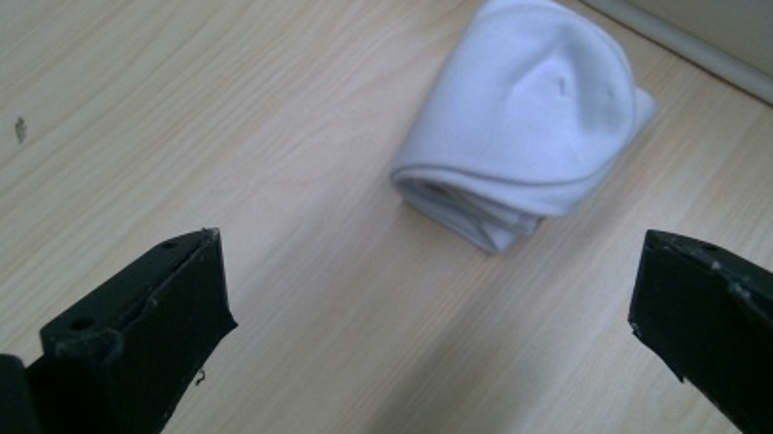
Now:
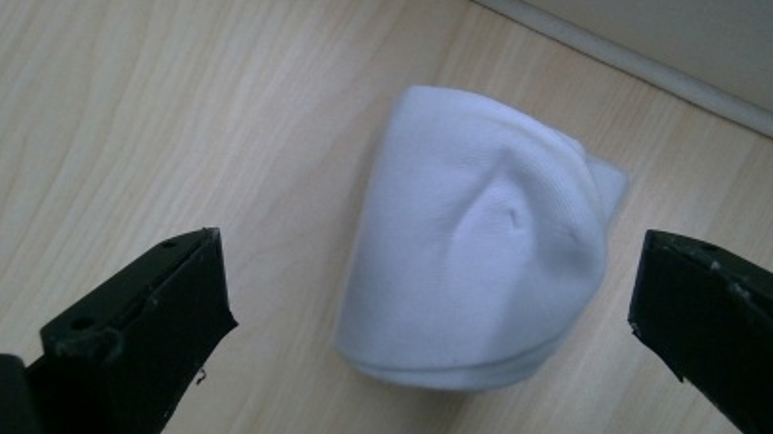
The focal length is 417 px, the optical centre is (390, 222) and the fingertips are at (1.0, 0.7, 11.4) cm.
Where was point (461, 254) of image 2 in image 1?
[517, 106]
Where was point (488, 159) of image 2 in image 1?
[551, 32]
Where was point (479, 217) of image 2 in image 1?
[535, 81]
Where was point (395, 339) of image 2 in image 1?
[453, 143]
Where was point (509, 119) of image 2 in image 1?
[568, 12]
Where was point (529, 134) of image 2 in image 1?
[583, 22]
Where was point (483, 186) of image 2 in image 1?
[542, 56]
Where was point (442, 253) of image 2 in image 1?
[504, 97]
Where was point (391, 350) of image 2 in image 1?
[448, 152]
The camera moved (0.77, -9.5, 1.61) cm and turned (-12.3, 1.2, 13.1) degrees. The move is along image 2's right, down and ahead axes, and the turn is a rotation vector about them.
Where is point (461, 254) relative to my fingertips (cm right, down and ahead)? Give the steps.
Match in image 1: (517, 106)
Lens distortion: small
With the camera's turn undone = (517, 106) rotated by (12.3, -1.2, -13.1) degrees = (476, -25)
Shift in y = -25 - 254 = -279 px
Pixels from centre = -25 - 222 = -247 px
Depth = (focal length * move down - pixels from centre * move ahead) / shift = (417 * (-9.5) - (-247) * 1.61) / (-279) = (-3961.5 - (-397.67)) / (-279) = -3563.83 / (-279) = 12.8 cm
Right of the camera = (x - centre x) * depth / focal length = (461 - 390) * 12.8 / 417 = 2.2 cm
Down from the camera = (y - centre y) * depth / focal length = (254 - 222) * 12.8 / 417 = 1.0 cm
From the fingertips = (right, down, depth) - fingertips = (2.2, 1.0, 12.8) - (1.0, 0.7, 11.4) = (1.2, 0.3, 1.4) cm
Between the fingers? maybe
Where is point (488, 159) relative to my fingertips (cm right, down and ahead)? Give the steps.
Match in image 1: (551, 32)
Lens distortion: small
With the camera's turn undone = (551, 32) rotated by (12.3, -1.2, -13.1) degrees = (499, -125)
Shift in y = -125 - 159 = -284 px
Pixels from centre = -125 - 222 = -347 px
Depth = (focal length * move down - pixels from centre * move ahead) / shift = (417 * (-9.5) - (-347) * 1.61) / (-284) = (-3961.5 - (-558.67)) / (-284) = -3402.83 / (-284) = 12.0 cm
Right of the camera = (x - centre x) * depth / focal length = (488 - 390) * 12.0 / 417 = 2.8 cm
Down from the camera = (y - centre y) * depth / focal length = (159 - 222) * 12.0 / 417 = -1.8 cm
From the fingertips = (right, down, depth) - fingertips = (2.8, -1.8, 12.0) - (1.0, 0.7, 11.4) = (1.8, -2.5, 0.6) cm
Between the fingers? no
